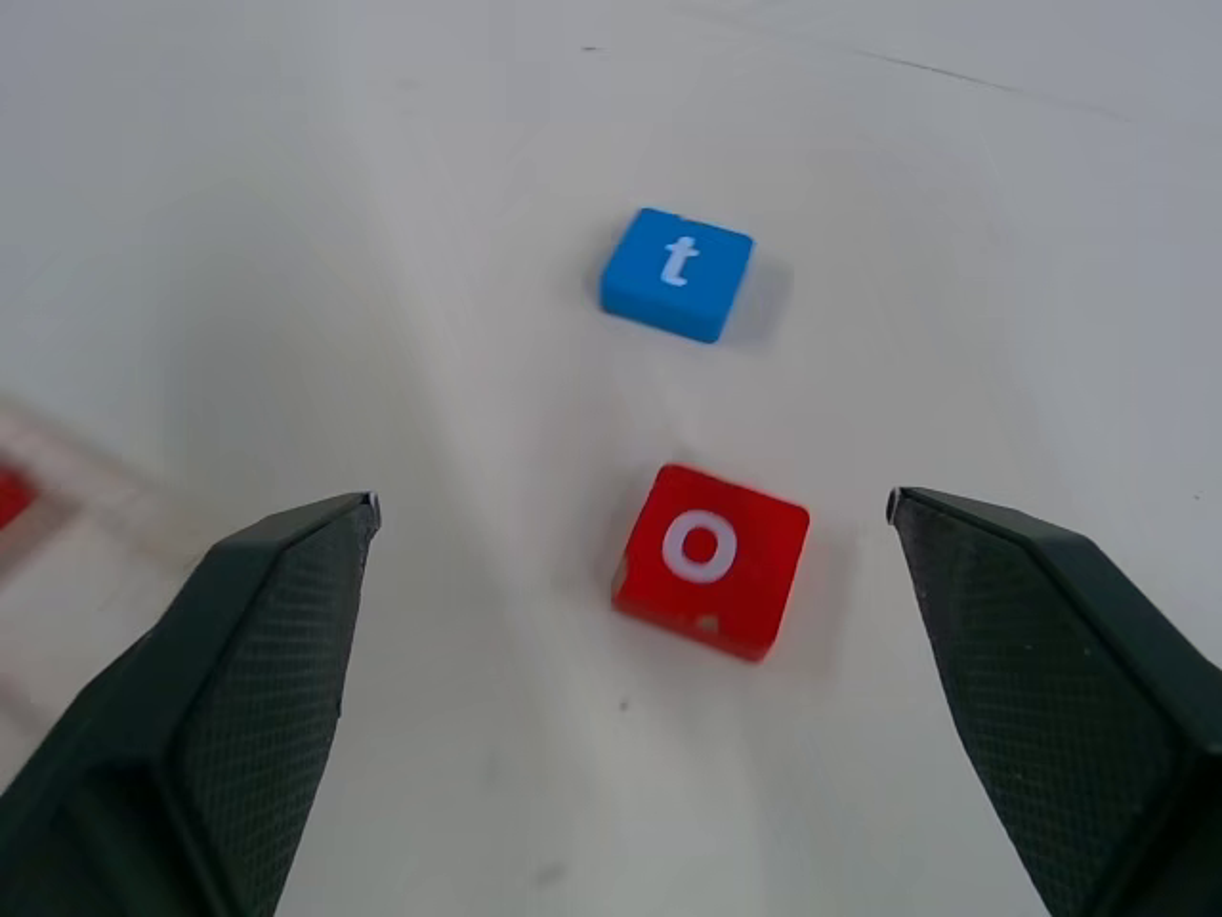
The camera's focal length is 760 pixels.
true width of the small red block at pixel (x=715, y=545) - 3.0 cm
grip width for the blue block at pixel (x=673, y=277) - 3.0 cm
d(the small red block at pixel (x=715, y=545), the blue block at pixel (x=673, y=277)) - 6.9 cm
